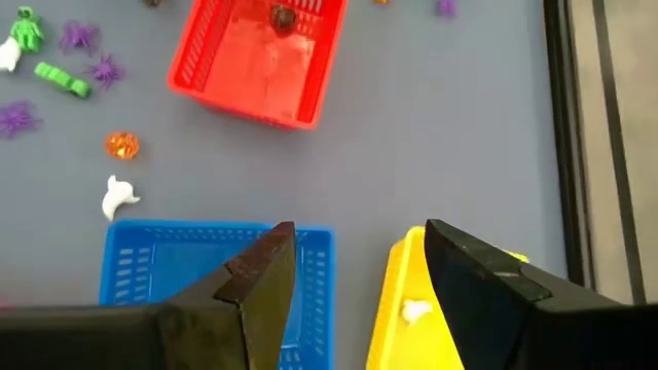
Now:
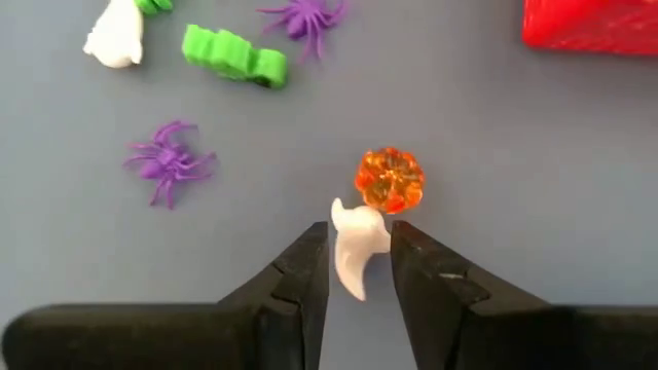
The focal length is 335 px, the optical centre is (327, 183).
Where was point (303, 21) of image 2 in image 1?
[101, 73]
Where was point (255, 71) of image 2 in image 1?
[70, 87]
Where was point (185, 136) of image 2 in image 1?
[28, 108]
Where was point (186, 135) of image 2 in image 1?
[29, 107]
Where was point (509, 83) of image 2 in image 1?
[189, 118]
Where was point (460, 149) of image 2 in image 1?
[161, 140]
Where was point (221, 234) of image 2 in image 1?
[33, 156]
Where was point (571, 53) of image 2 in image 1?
[218, 112]
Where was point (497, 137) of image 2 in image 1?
[179, 138]
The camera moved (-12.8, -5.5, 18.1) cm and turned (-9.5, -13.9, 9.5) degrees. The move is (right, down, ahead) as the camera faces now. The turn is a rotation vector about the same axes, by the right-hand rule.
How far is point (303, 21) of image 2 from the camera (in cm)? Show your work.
Match in image 1: (101, 73)
Lens distortion: small
Without the rotation = (101, 73) rotated by (9.5, 13.9, -9.5) degrees = (178, 57)
Disparity in x = 178 − 303 = -125 px
Pixels from centre = 178 − 327 = -149 px
Depth = (focal length × move right − pixels from centre × move ahead) / disparity = (335 × (-12.8) − (-149) × 18.1) / (-125) = (-4288 − (-2696.9)) / (-125) = -1591.1 / (-125) = 12.7 cm
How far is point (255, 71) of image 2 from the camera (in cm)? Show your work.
Match in image 1: (70, 87)
Lens distortion: small
Without the rotation = (70, 87) rotated by (9.5, 13.9, -9.5) degrees = (157, 77)
Disparity in x = 157 − 255 = -98 px
Pixels from centre = 157 − 327 = -170 px
Depth = (focal length × move right − pixels from centre × move ahead) / disparity = (335 × (-12.8) − (-170) × 18.1) / (-98) = (-4288 − (-3077)) / (-98) = -1211 / (-98) = 12.4 cm
